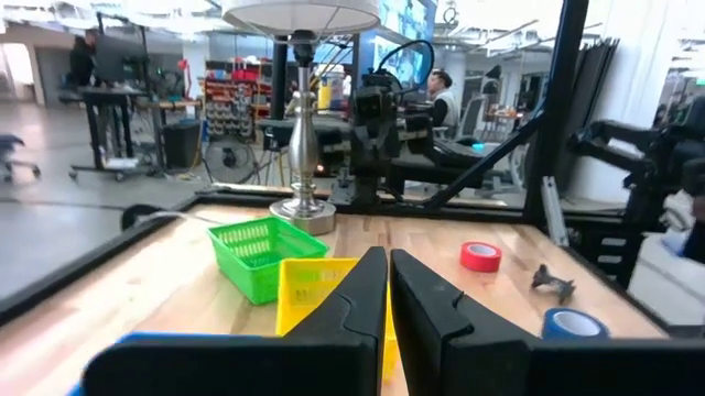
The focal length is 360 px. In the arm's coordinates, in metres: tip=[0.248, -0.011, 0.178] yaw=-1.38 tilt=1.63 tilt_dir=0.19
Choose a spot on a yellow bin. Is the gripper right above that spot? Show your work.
Yellow bin: pixel (310, 275)
Where the gripper would land: below the picture
Offset right in the picture ≈ -0.053 m
Offset up in the picture ≈ 0.243 m
Picture right, in the arm's axes = (cos(yaw), sin(yaw)) = (cos(-1.38), sin(-1.38)) = (0.190, -0.982)
Picture up, in the arm's axes = (-sin(yaw), cos(yaw)) = (0.982, 0.190)
Move = offset right × picture right + offset up × picture up = -0.053 × (0.190, -0.982) + 0.243 × (0.982, 0.190) = (0.229, 0.098) m
New position = tip + move = (0.248, -0.011) + (0.229, 0.098) = (0.477, 0.087) m
Distance to move = √(0.229² + 0.098²) = 0.249 m
Lined up (within 0.02 m)? 0.249 ≥ 0.02, so no
